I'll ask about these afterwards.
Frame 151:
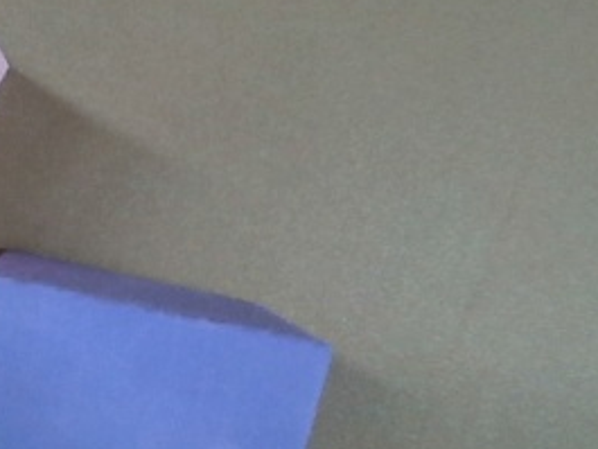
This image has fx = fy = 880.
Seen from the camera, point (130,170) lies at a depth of 19.7 cm.
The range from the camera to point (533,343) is 22.2 cm.
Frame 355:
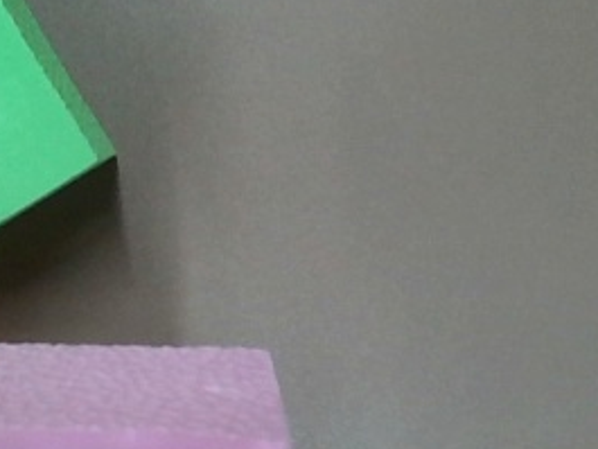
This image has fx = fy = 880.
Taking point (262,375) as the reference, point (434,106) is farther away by 11.0 cm.
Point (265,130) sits 26.1 cm from the camera.
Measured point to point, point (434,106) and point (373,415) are 9.5 cm apart.
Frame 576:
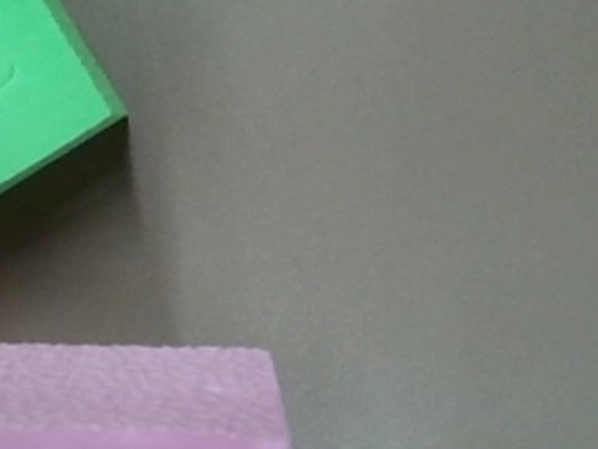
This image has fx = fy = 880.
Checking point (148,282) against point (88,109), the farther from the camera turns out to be point (148,282).
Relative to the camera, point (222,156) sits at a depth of 27.0 cm.
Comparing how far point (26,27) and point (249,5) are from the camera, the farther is point (249,5).
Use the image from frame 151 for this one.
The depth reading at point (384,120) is 21.2 cm.
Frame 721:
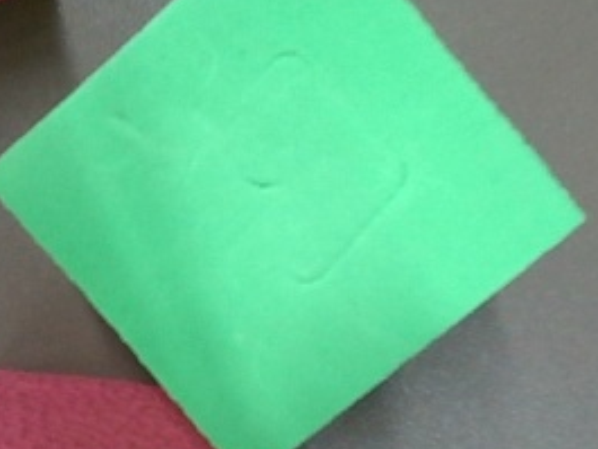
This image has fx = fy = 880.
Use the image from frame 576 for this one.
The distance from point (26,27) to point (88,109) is 2.4 cm.
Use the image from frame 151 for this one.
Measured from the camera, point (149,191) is 19.9 cm away.
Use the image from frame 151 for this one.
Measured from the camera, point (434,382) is 21.6 cm away.
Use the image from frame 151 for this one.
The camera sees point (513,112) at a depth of 22.0 cm.
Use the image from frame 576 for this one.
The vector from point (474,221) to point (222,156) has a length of 8.1 cm.
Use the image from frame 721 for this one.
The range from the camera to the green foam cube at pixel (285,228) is 12.3 cm.
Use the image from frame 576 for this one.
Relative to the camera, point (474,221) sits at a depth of 28.4 cm.
